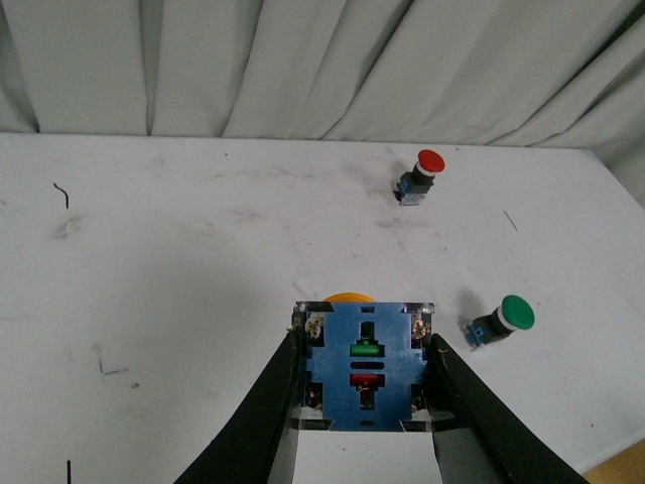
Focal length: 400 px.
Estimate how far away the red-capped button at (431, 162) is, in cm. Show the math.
Physical size ≈ 3.6 cm
Edges: (421, 151), (440, 171)
Size in pixels = √((440 − 421)² + (171 − 151)²) = 28 px
Distance from the camera = focal length × physical size ÷ size in pixels = 400 × 3.6 ÷ 28 = 51.4 cm
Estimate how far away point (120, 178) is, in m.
0.427
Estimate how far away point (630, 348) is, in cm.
53.3
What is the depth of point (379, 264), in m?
0.480
